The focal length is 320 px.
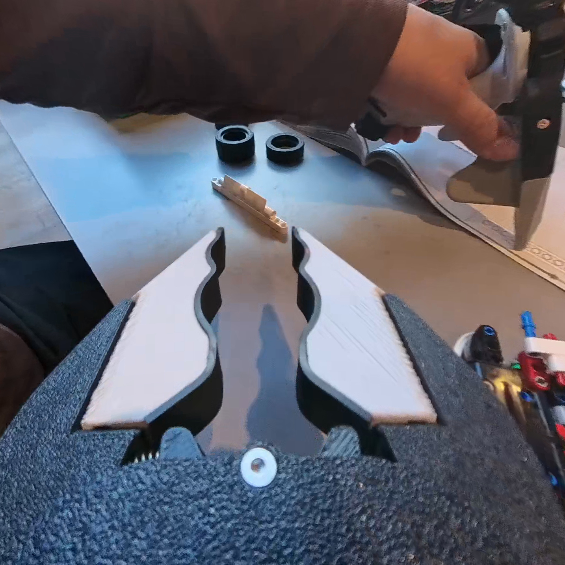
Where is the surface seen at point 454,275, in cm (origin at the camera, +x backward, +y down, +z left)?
(-24.7, -0.7, -12.7)

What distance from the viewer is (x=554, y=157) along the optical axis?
0.681ft

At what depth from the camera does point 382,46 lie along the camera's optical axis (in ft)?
0.64

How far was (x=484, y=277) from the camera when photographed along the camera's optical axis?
0.810 ft

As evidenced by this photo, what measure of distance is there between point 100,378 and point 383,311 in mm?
74

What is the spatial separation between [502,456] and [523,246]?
24.7cm

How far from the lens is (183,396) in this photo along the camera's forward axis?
6.7cm

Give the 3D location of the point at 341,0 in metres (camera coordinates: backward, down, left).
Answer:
(-0.180, -0.167, -0.034)

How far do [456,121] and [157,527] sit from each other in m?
0.27

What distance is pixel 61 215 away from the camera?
28.6 cm

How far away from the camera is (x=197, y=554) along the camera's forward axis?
0.04 m

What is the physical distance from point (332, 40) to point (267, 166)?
156 millimetres

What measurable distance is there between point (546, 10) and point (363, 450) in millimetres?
250

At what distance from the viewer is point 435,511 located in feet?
0.17

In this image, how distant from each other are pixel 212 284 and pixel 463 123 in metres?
0.22

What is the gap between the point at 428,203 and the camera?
299 millimetres

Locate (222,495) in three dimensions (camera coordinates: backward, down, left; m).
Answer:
(-0.050, 0.032, 0.009)

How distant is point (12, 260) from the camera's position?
15.22 inches
